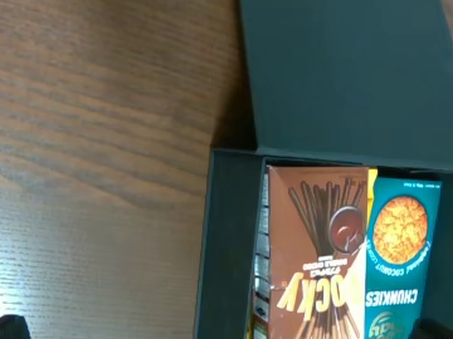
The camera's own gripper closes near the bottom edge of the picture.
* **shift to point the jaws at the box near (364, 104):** right by 10 cm, up by 0 cm
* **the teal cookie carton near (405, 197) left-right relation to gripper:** right
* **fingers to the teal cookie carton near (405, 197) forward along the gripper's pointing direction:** 23 cm
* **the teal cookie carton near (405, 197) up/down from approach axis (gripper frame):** down by 8 cm
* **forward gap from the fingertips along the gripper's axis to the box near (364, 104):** 21 cm
